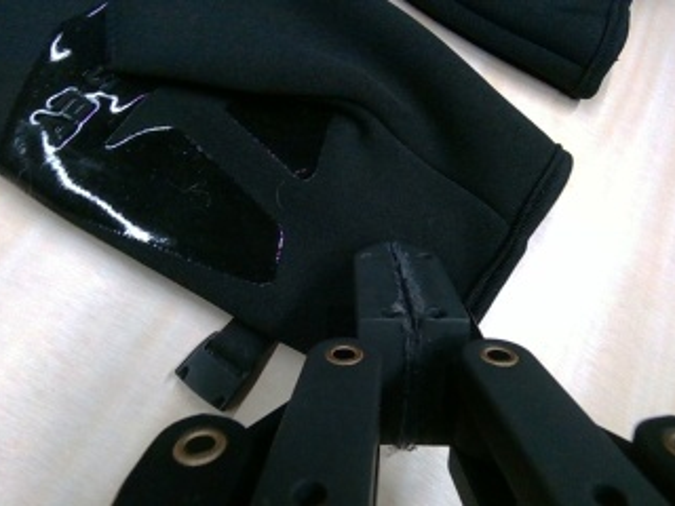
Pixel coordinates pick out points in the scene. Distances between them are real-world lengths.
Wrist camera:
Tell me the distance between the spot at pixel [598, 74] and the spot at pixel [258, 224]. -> 12.2cm.
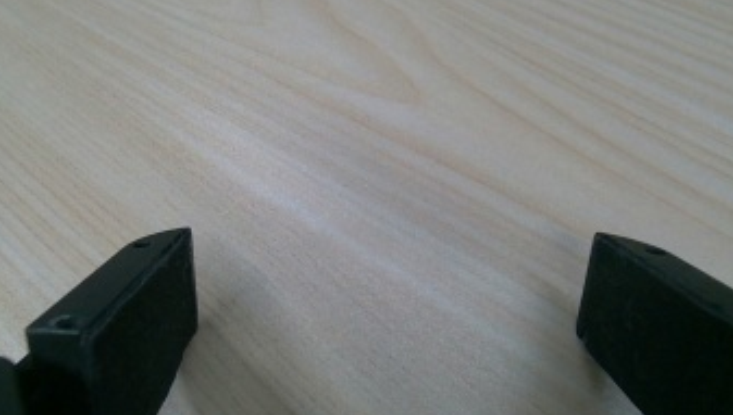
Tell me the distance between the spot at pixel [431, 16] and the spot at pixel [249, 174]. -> 8.0cm.
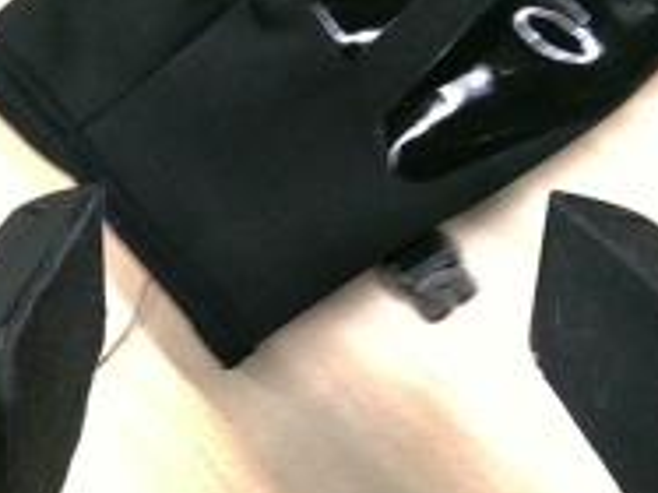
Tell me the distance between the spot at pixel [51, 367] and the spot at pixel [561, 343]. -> 5.9cm.
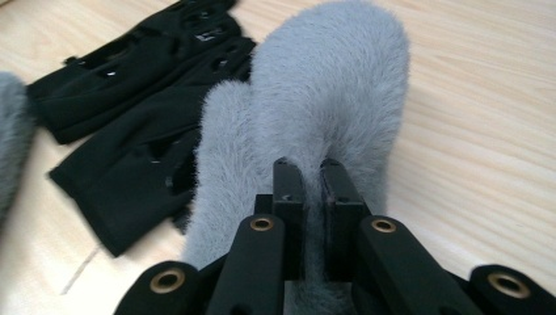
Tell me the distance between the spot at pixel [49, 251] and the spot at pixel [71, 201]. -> 3.3cm.
